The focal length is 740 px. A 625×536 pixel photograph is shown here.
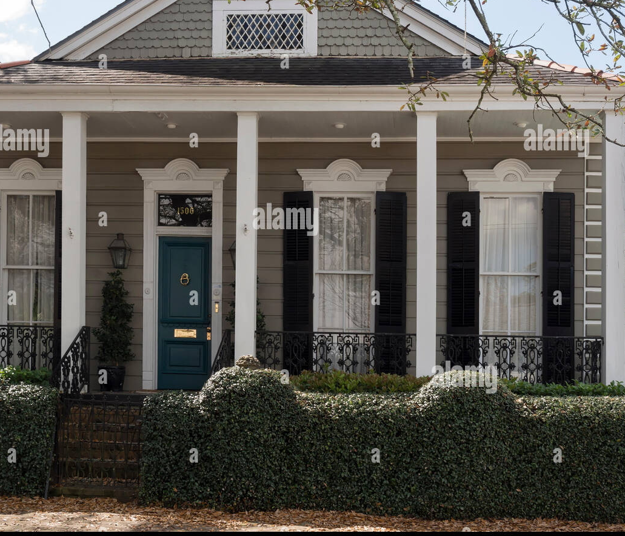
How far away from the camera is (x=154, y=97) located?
9145mm

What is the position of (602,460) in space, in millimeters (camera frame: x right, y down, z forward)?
(2794, 1855, 7324)

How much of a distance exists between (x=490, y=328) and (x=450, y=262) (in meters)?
1.11

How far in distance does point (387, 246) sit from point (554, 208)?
2.38 m

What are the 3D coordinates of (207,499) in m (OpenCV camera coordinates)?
(-1.01, 2.23, 7.17)

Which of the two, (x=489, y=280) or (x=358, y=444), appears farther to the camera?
(x=489, y=280)

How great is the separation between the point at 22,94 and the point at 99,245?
257 centimetres

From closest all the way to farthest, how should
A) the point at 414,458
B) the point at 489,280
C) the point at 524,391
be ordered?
the point at 414,458 → the point at 524,391 → the point at 489,280

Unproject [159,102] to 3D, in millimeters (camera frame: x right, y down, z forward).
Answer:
(-1917, -2065, 9164)

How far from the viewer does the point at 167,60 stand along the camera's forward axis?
10.9m

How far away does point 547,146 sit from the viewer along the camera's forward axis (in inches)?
418

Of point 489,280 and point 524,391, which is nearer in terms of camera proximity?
point 524,391

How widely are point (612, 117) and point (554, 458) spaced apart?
430cm

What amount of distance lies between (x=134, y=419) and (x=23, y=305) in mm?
3941

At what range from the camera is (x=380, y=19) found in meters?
11.0

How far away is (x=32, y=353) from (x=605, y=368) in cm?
748

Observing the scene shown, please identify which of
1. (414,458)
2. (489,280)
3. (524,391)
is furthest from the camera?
(489,280)

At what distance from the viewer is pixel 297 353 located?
10137mm

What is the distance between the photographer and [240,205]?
8.96m

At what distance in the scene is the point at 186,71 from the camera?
33.0 ft

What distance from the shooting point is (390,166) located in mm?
10754

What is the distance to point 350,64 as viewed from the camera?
10428 millimetres
